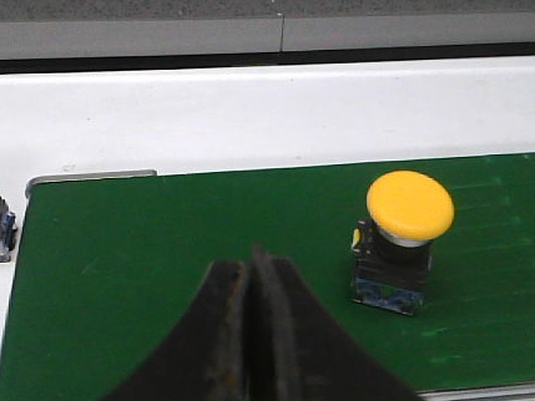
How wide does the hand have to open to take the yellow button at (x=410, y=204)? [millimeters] 40 millimeters.
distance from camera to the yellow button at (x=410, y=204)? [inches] 11.4 inches.
